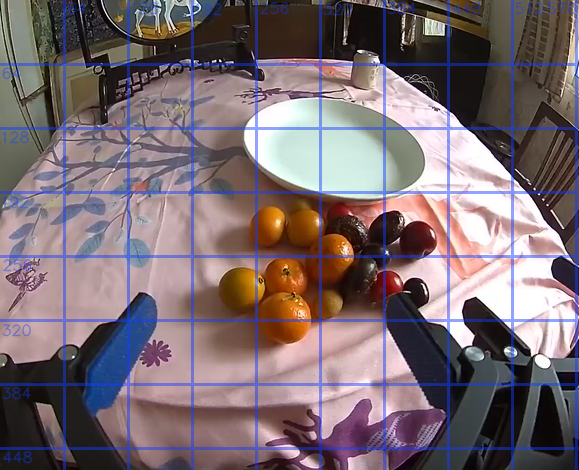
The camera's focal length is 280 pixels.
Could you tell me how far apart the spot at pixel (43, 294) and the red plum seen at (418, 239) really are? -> 389mm
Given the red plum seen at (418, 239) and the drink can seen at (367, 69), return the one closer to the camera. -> the red plum
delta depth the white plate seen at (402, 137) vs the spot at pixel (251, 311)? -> 162mm
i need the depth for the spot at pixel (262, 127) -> 390mm
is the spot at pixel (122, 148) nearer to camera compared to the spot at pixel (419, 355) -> no
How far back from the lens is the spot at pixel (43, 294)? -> 205mm
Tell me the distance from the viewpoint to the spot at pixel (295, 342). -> 213mm
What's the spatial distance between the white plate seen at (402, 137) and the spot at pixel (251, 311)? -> 337mm
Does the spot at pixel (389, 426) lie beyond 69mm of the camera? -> yes
